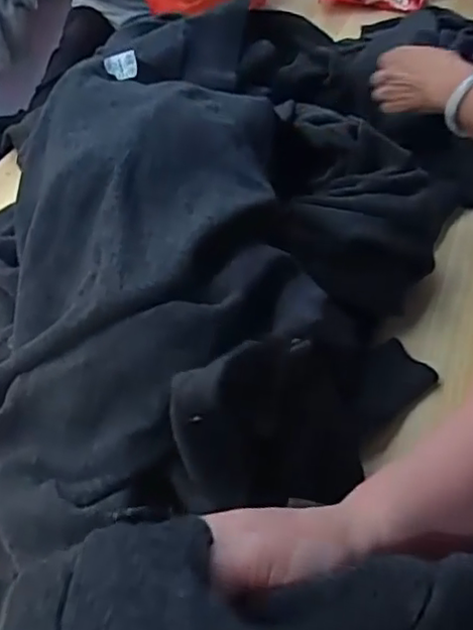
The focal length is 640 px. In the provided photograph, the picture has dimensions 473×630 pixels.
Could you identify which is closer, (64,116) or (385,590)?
(385,590)

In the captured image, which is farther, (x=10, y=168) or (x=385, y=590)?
(x=10, y=168)

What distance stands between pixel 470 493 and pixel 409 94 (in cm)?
55.1

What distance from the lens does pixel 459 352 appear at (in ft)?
2.712

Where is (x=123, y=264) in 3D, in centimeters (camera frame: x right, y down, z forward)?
(-10.7, -4.8, 58.9)

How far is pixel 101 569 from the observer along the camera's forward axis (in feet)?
0.707

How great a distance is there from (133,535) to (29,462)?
36.7 centimetres

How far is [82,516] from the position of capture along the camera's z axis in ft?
1.727

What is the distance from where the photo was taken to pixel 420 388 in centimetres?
76.9

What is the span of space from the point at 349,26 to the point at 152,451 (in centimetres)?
120.2

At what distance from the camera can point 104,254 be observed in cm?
60.7

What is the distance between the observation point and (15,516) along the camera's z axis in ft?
1.778

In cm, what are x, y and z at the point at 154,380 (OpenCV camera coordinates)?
(-7.4, 5.8, 57.2)

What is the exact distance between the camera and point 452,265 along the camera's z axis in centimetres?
87.4

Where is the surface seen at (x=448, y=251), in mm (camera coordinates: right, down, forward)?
(283, -88, 884)

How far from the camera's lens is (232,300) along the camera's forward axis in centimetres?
59.0

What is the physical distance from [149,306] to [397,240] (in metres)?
0.372

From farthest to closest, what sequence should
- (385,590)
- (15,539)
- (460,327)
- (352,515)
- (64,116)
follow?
(460,327), (64,116), (15,539), (352,515), (385,590)

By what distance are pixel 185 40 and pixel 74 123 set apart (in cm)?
27.5

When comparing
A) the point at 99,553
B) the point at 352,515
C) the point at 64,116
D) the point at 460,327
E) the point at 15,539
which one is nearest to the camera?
the point at 99,553

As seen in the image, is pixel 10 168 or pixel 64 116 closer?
pixel 64 116

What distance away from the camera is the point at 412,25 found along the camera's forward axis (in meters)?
1.032

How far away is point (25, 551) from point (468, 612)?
387 millimetres
